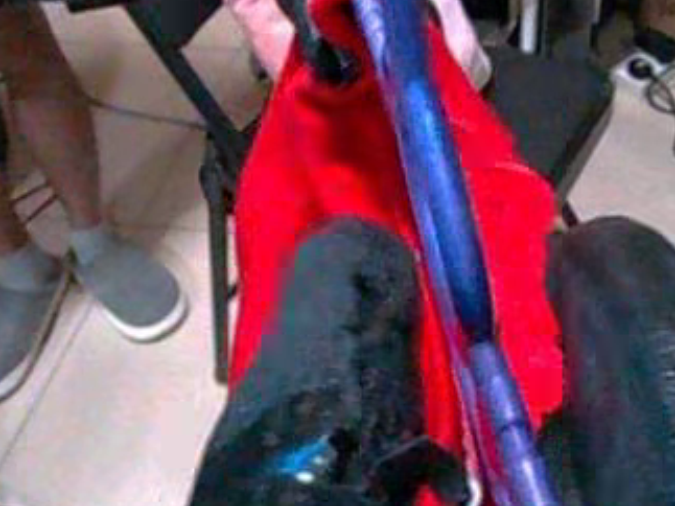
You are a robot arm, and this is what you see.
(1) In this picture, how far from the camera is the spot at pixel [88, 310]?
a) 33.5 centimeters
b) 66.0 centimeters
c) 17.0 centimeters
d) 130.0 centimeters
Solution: d
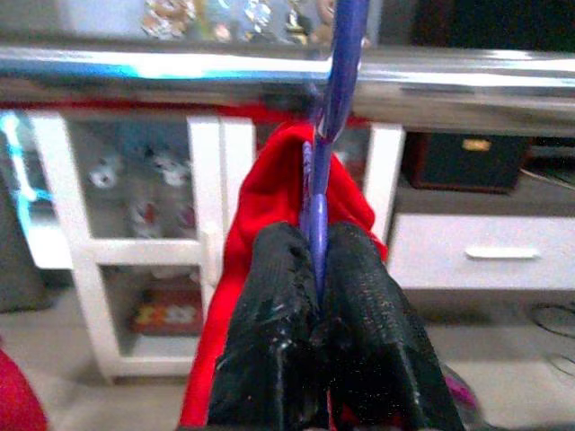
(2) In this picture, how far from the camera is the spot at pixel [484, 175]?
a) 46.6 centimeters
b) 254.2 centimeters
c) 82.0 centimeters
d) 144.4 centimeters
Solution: c
